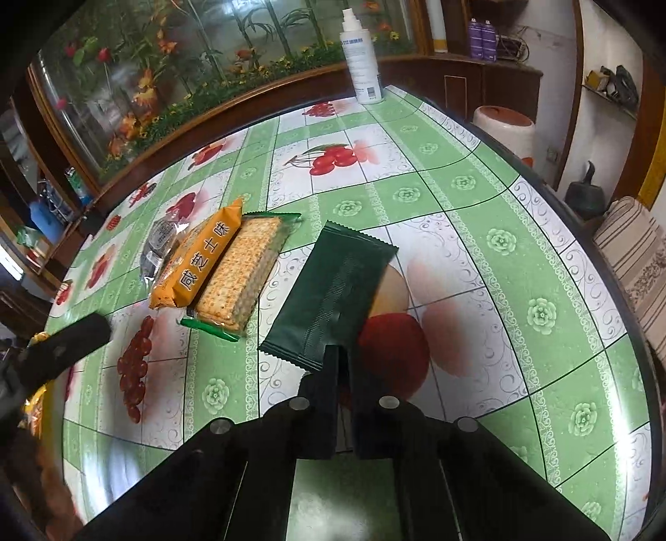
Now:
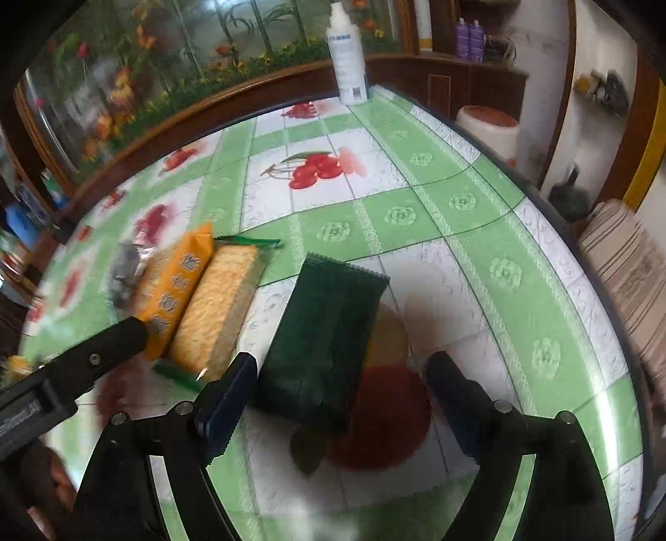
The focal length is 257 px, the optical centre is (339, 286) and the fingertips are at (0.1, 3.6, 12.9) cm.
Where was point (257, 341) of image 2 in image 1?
[276, 297]
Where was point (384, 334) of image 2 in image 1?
[388, 288]
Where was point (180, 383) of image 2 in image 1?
[204, 332]
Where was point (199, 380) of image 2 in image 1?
[222, 328]
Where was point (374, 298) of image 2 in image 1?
[380, 260]
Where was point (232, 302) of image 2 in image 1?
[257, 262]
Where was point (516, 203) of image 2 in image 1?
[512, 182]
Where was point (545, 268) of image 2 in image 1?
[538, 237]
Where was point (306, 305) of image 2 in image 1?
[319, 262]
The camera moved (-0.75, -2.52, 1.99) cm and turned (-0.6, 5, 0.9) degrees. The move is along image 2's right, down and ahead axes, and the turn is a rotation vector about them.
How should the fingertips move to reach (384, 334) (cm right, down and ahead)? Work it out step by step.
In image 1: (388, 288)
Lens distortion: small
Without the rotation = (388, 288) rotated by (0.6, -5, -0.9) degrees = (365, 285)
Parallax in y = 285 - 334 = -49 px
Pixels from centre = 285 - 286 = -1 px
Depth = (focal length * move down - pixels from centre * move ahead) / parallax = (257 * (-2.52) - (-1) * 1.99) / (-49) = (-647.64 - (-1.99)) / (-49) = -645.65 / (-49) = 13.2 cm
Right of the camera = (x - centre x) * depth / focal length = (384 - 339) * 13.2 / 257 = 2.3 cm
Down from the camera = (y - centre y) * depth / focal length = (334 - 286) * 13.2 / 257 = 2.5 cm
Offset = (right, down, depth) - fingertips = (2.3, 2.5, 13.2) - (0.1, 3.6, 12.9) = (2.2, -1.1, 0.3) cm
Between the fingers? maybe
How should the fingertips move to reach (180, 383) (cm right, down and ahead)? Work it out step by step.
In image 1: (204, 332)
Lens distortion: too large to triangulate
Estimated depth: about 11.7 cm
Right of the camera: about -9.0 cm
Down from the camera: about 5.5 cm
Offset = (right, down, depth) - fingertips = (-9.0, 5.5, 11.7) - (0.1, 3.6, 12.9) = (-9.1, 1.9, -1.2) cm
Between the fingers? no
